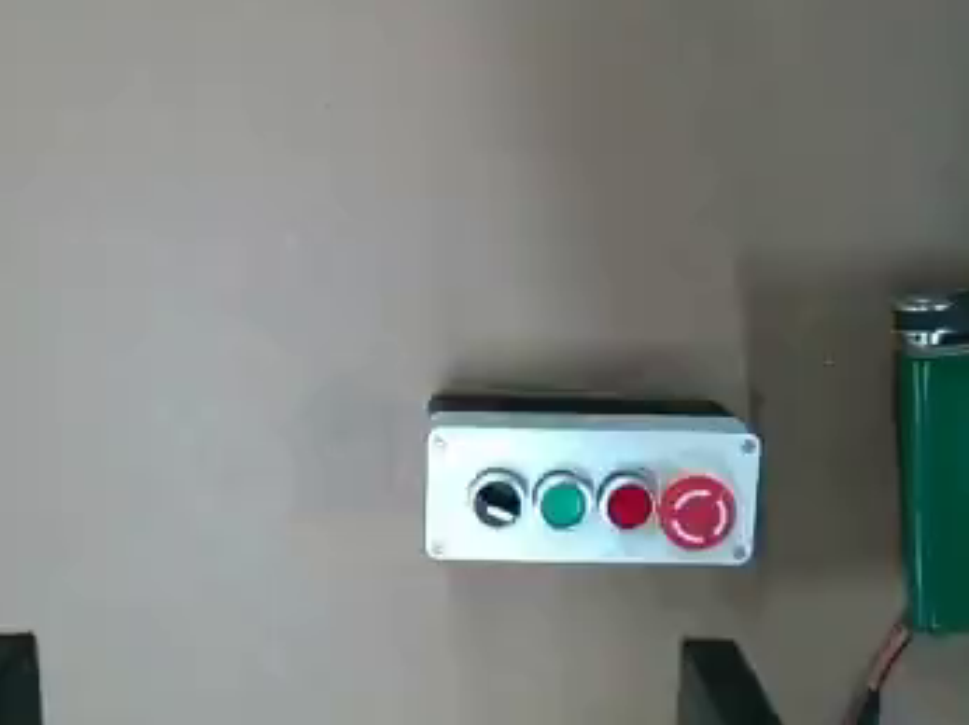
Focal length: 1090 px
From the hand's current position, the green button near (567, 505) is to the right.
Seen from the wrist camera, the red button near (695, 505) is offset from the fingertips by 5.4 inches to the right.
The along-axis distance from the fingertips to the green button near (567, 505) works out to 15.1 inches.
In the pointing direction, the distance still to close between the jaws and the red button near (695, 505) is 14.8 inches.
